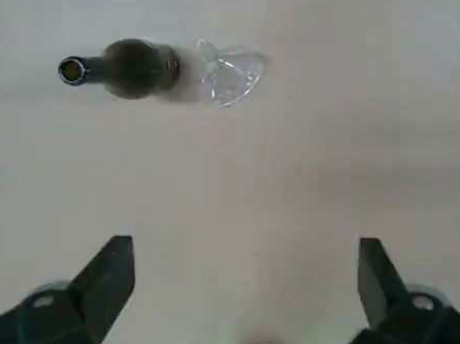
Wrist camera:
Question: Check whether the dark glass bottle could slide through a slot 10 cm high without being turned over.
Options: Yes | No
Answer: No

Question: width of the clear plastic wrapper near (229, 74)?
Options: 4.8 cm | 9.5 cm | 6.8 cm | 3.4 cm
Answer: 9.5 cm

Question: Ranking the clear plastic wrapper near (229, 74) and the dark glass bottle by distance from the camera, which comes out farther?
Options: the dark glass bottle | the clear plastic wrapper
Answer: the clear plastic wrapper

